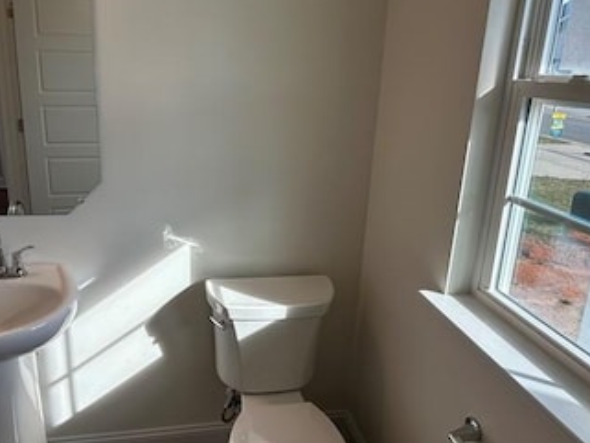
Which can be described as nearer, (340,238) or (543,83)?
(543,83)

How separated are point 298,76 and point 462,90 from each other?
544 mm

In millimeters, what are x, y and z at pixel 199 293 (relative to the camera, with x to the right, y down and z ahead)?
(-354, 253, 1709)

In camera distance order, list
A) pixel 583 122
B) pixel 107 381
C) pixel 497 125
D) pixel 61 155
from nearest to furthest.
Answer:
pixel 583 122
pixel 497 125
pixel 61 155
pixel 107 381

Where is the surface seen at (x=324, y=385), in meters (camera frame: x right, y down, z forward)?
(0.10, 0.65, 1.98)

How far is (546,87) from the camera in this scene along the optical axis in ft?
3.50

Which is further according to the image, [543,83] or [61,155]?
[61,155]

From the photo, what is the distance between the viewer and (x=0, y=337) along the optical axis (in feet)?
3.83

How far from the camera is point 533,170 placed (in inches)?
46.2

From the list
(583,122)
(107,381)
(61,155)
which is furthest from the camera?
(107,381)

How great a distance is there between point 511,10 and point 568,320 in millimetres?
705

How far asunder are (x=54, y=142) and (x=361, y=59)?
3.41 feet

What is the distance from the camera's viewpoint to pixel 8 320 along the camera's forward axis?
4.68ft

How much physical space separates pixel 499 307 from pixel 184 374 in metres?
1.14

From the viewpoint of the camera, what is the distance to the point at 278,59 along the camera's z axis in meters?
1.51

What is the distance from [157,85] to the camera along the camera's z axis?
4.74 feet

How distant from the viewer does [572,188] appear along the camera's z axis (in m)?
1.06

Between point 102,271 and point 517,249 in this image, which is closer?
point 517,249

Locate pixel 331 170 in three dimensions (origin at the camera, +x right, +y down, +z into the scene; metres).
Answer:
(0.12, -0.19, 1.69)

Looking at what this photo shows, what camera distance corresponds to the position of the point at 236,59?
1.48 meters

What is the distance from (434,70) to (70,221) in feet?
3.99

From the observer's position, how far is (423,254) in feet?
4.66

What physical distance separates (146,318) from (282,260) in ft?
1.75
